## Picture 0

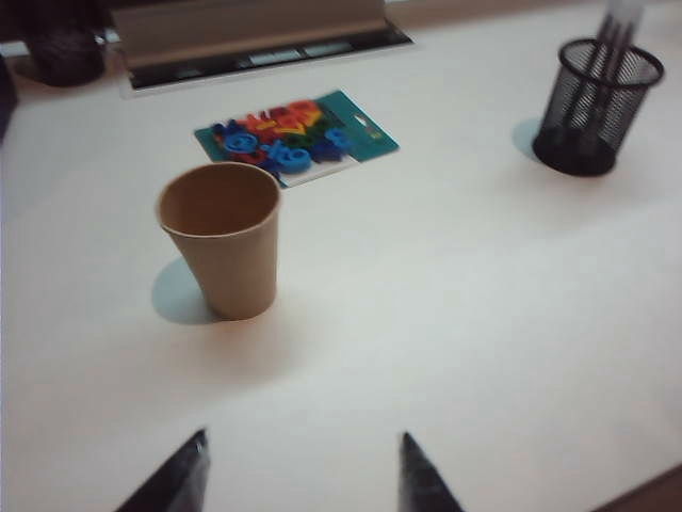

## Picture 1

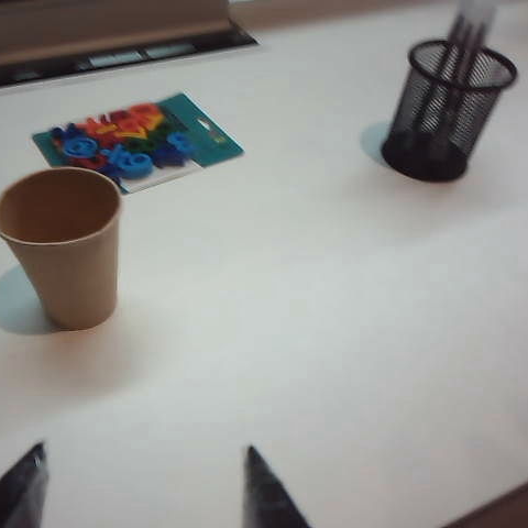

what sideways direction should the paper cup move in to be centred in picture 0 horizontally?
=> Right.
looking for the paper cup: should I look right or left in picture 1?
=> Left.
